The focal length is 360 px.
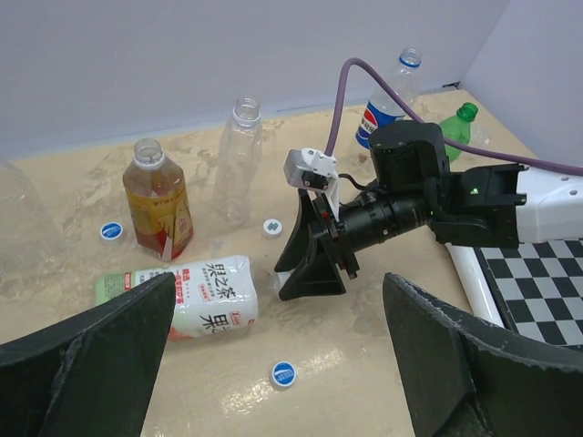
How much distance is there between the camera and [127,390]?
10.5 cm

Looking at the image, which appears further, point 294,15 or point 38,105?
point 294,15

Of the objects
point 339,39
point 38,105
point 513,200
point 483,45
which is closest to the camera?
point 513,200

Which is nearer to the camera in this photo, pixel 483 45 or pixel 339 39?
pixel 339 39

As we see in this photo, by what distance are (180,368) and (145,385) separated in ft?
1.09

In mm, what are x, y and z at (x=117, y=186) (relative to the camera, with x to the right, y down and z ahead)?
(-280, -55, 549)

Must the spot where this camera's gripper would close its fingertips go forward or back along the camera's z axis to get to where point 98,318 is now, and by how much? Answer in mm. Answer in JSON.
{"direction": "back", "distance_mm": 54}

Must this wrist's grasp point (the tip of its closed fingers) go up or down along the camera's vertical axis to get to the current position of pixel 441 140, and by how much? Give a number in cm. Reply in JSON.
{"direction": "up", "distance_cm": 10.3}

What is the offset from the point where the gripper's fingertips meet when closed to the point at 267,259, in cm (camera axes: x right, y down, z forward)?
(-3.6, 3.2, 37.3)

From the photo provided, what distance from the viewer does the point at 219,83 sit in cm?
63.6

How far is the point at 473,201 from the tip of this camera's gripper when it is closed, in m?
0.26

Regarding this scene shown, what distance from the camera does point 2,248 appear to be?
39.7 centimetres

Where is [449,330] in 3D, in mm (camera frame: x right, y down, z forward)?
(37, 27, 86)

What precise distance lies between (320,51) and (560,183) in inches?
19.95

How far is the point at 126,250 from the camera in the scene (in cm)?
48.8

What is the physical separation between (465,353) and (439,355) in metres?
0.01

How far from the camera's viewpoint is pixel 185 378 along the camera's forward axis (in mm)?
409

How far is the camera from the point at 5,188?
33.3 centimetres

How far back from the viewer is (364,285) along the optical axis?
1.723ft

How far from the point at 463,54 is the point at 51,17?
85.1 cm

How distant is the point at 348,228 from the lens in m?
0.39

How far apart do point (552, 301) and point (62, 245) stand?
71.2cm

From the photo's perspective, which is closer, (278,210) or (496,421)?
(496,421)

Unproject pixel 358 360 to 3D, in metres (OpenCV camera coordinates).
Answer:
(0.079, 0.180, 0.459)

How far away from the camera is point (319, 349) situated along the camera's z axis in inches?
18.02

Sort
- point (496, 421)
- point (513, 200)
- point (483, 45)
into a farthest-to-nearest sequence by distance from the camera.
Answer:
point (483, 45) > point (513, 200) > point (496, 421)

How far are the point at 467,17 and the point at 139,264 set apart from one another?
83.6cm
